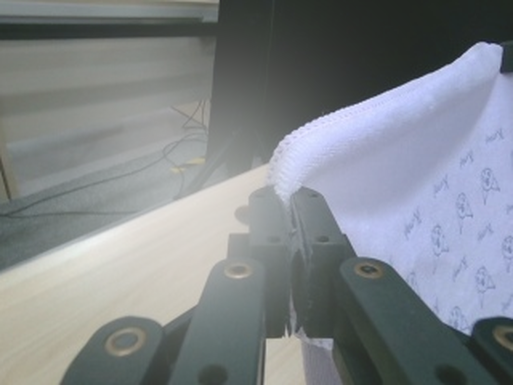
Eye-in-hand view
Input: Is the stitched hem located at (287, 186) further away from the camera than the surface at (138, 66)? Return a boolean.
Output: False
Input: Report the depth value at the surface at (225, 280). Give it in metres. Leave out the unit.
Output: 0.068
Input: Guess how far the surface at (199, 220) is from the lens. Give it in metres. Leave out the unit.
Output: 0.476
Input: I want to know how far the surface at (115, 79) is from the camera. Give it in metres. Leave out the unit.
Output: 1.459
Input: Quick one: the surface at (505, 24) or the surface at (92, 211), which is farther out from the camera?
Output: surface at (92, 211)
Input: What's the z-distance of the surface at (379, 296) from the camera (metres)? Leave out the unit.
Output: 0.063
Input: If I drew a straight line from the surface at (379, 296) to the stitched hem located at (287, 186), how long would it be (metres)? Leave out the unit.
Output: 0.057
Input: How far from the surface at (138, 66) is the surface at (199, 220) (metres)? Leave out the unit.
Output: 1.272
